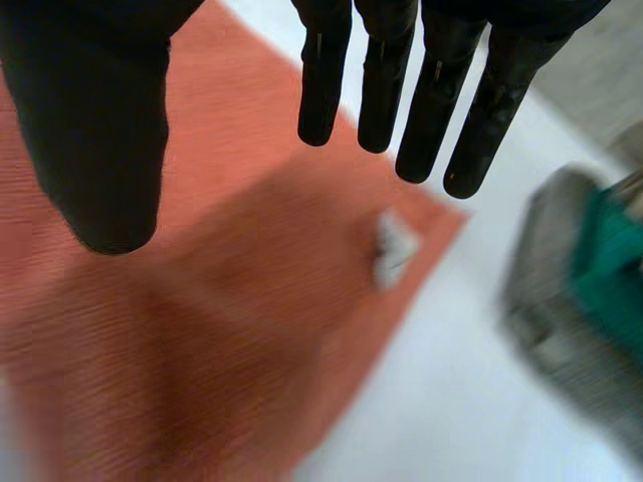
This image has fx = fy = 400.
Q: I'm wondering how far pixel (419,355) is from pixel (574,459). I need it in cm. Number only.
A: 11.9
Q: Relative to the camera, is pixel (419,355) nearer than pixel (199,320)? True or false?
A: False
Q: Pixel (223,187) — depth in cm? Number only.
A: 22.4
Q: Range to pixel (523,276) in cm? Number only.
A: 26.3
